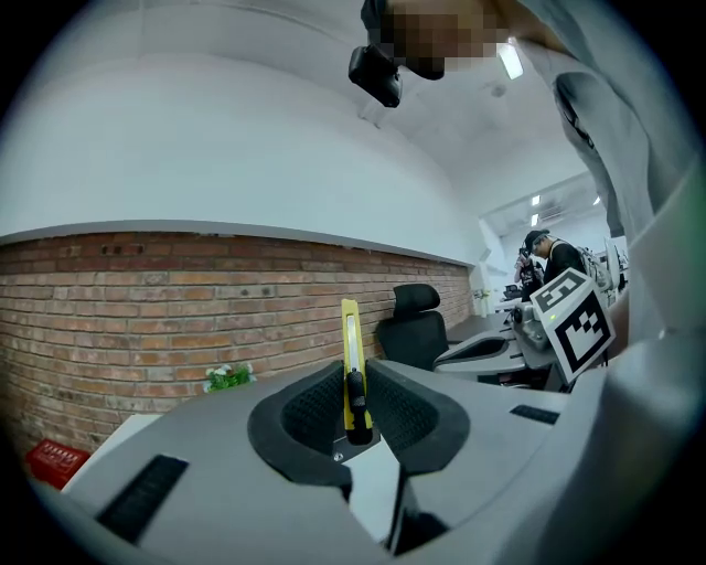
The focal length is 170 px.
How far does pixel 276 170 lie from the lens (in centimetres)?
65.3

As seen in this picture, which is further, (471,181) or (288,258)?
(471,181)

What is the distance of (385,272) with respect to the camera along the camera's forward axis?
3.798ft

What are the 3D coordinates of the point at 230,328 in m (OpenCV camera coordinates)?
(-0.493, 0.199, 0.547)

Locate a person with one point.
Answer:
(548,257)

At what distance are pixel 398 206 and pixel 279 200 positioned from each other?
0.907 m

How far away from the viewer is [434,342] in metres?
1.009

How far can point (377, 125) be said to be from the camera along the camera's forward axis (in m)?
1.516

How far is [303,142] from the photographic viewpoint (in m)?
0.795

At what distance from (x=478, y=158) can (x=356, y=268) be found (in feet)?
12.040

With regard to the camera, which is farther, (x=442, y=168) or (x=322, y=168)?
(x=442, y=168)

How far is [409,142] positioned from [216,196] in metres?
2.702

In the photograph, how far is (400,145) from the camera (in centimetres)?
176.6

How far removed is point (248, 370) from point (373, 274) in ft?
2.808

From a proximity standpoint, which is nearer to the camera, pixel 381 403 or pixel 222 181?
pixel 381 403

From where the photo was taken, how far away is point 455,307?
1.765 metres

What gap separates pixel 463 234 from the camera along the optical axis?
89.37 inches

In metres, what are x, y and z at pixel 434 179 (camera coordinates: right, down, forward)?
(1.165, -1.465, 2.113)
